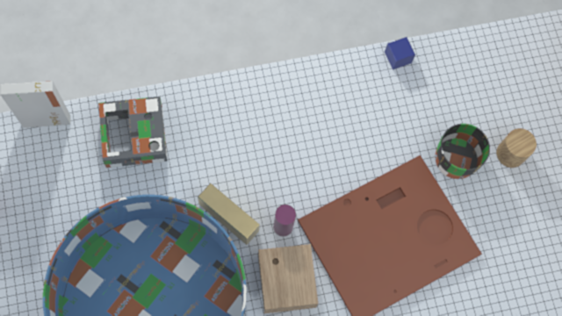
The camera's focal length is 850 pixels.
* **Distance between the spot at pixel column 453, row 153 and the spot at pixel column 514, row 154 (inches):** 3
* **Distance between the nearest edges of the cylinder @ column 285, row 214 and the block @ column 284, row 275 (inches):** 1
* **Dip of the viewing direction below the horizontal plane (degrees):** 71
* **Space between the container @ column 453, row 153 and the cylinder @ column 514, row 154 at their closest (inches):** 1
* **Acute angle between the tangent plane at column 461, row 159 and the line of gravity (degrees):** 90
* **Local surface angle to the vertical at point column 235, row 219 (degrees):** 90
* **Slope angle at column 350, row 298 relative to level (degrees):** 0
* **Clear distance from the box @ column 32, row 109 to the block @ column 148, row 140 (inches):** 2
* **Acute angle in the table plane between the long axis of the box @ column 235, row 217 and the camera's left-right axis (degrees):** 40
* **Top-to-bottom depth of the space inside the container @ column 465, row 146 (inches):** 2
